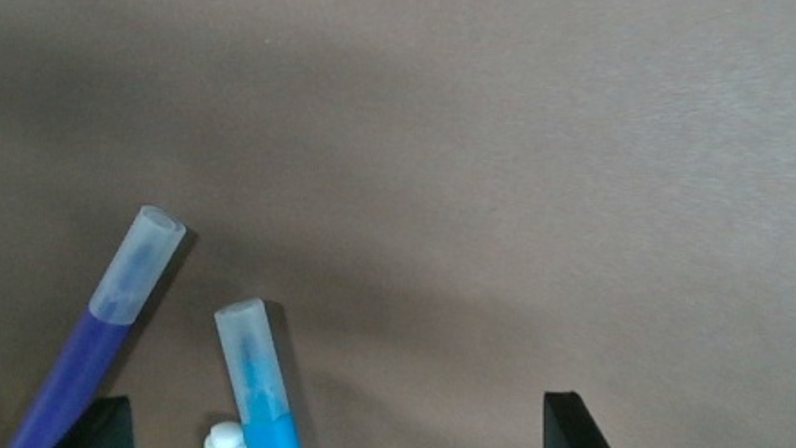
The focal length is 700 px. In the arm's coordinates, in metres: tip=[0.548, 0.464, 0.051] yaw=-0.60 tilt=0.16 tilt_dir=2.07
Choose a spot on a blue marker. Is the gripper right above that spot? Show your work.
Blue marker: at (242, 322)
Going straight down, the gripper lands at: (370, 341)
Error right in the picture: about -0.036 m
Error up in the picture: about 0.009 m
Picture right, in the arm's axes = (cos(yaw), sin(yaw)) = (cos(-0.60), sin(-0.60)) = (0.825, -0.565)
Picture up, in the arm's axes = (-sin(yaw), cos(yaw)) = (0.565, 0.825)
Move = error right * picture right + error up * picture up = -0.036 * (0.825, -0.565) + 0.009 * (0.565, 0.825) = (-0.025, 0.028) m
Goal = tip + move = (0.548, 0.464) + (-0.025, 0.028) = (0.523, 0.492) m
Length of the move = sqrt((-0.025)^2 + 0.028^2) = 0.038 m
Lined up (within 0.02 m)? 0.038 >= 0.02, so no
